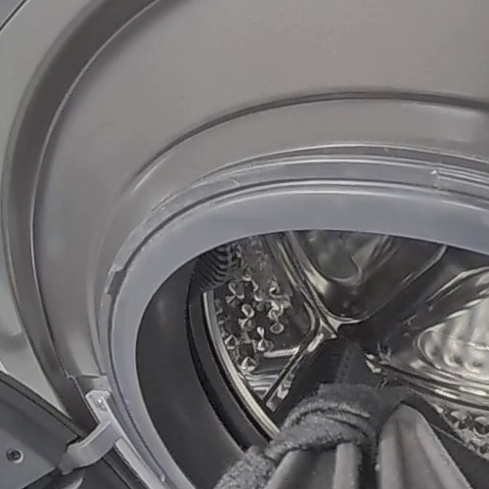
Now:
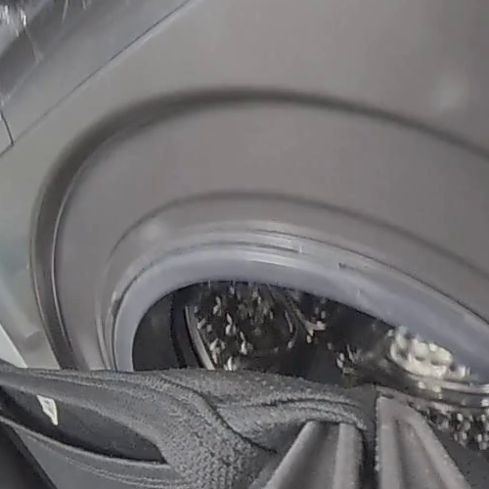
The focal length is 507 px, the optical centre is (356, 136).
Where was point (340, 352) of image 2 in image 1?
[369, 351]
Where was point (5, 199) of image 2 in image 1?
out of view
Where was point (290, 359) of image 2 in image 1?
[313, 358]
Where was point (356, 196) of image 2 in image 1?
out of view
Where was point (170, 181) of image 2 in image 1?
[214, 82]
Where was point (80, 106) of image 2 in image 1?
out of view
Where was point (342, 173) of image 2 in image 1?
out of view
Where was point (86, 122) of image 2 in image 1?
out of view
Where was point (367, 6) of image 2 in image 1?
out of view
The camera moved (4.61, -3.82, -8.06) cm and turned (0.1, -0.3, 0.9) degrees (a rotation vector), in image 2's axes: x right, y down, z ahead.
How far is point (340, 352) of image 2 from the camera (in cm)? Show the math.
In image 1: (369, 351)
Lens distortion: too large to triangulate
Depth by eye ≈ 63.4 cm
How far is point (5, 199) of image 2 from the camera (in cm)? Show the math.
In image 1: out of view, so can't triangulate
Depth by eye ≈ 29.8 cm
